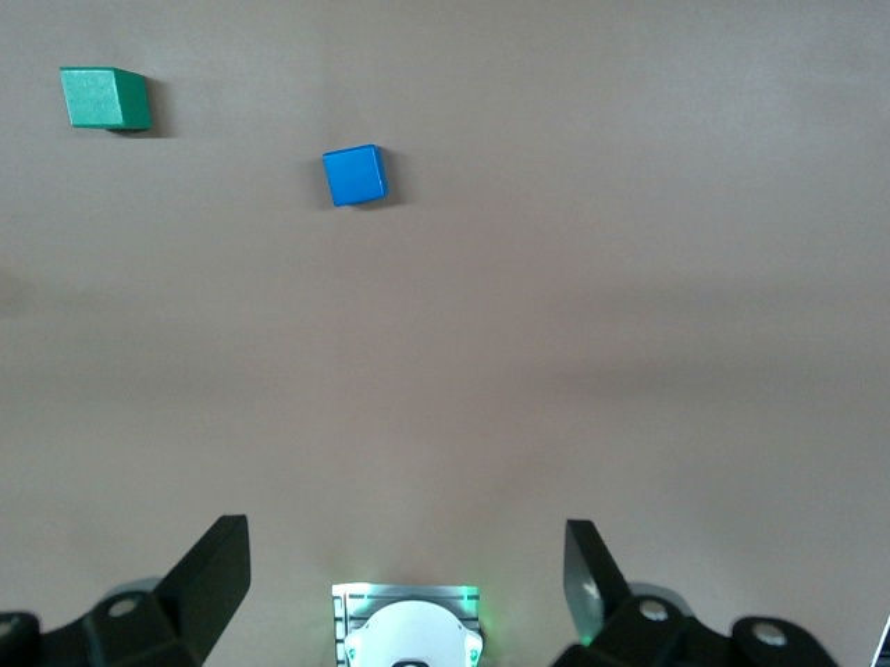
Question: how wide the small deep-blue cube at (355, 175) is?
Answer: Roughly 5.6 centimeters

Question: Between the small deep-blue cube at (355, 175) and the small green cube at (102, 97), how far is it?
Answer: Roughly 23.1 centimeters

